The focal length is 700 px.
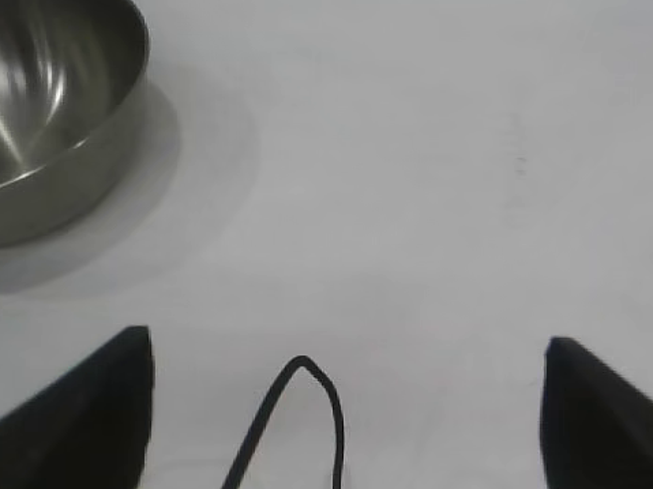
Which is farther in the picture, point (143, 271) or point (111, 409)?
point (143, 271)

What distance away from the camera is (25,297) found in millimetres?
400

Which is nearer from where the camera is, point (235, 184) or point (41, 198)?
point (41, 198)

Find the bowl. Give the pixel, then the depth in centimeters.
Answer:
(18, 91), 47.7 centimeters

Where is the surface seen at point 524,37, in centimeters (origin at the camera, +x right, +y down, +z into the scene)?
(15.0, -15.8, 51.9)

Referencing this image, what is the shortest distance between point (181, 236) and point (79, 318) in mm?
72

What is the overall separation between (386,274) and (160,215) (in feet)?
0.472

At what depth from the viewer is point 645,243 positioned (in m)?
0.397

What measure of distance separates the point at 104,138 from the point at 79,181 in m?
0.029

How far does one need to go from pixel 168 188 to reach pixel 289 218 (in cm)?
8.2

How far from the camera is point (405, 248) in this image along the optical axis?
1.328 feet

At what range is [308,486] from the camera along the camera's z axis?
0.328 meters

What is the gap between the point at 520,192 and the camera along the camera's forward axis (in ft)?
1.393

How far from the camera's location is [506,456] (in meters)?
0.329

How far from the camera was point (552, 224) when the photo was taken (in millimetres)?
409

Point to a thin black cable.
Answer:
(338, 422)

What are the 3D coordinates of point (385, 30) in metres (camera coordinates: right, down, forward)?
(0.046, -0.167, 0.535)

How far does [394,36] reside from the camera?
1.737 feet

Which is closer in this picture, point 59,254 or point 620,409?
point 620,409
